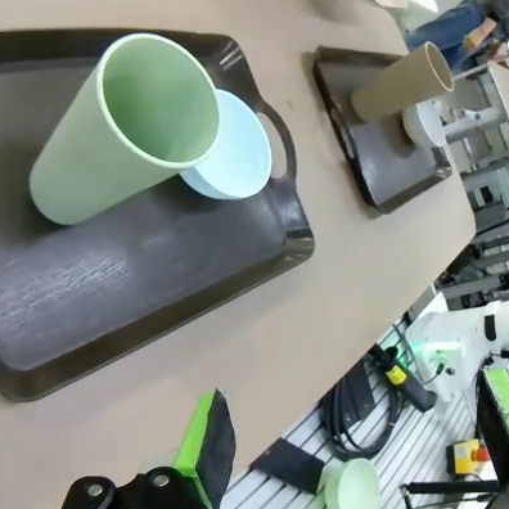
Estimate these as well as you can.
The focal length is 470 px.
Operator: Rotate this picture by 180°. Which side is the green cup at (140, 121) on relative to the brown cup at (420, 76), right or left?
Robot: right
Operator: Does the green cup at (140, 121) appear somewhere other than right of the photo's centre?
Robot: yes
